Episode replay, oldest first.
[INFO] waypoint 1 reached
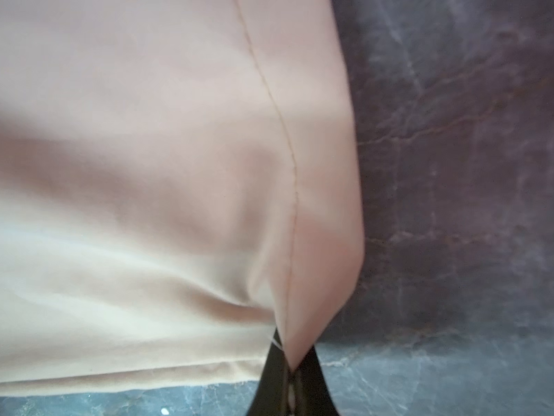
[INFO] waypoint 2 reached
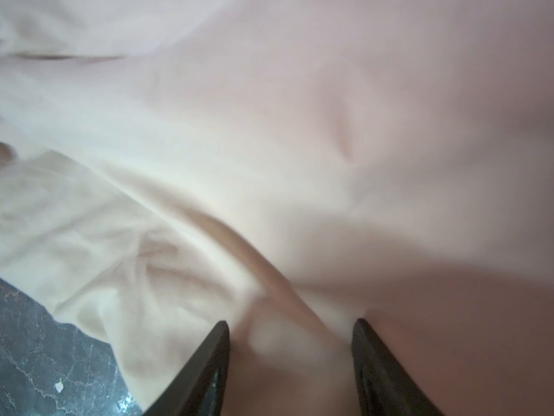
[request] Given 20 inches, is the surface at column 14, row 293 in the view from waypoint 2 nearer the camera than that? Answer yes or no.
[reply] yes
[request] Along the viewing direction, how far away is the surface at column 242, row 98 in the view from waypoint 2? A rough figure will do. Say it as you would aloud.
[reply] four inches
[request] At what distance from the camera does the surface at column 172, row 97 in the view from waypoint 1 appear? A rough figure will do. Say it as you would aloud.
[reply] three inches
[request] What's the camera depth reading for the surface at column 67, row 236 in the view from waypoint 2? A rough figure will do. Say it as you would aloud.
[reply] six inches
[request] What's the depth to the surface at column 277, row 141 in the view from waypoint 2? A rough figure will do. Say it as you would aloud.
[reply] four inches
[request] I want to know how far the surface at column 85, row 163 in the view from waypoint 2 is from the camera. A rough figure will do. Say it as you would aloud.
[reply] five inches
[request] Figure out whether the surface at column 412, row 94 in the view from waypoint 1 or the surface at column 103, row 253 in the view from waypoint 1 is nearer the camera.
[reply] the surface at column 412, row 94 in the view from waypoint 1
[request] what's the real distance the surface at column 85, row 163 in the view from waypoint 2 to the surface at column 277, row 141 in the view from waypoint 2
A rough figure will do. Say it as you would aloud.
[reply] five inches
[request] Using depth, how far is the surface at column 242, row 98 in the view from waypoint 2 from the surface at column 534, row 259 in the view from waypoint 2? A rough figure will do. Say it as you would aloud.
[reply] five inches
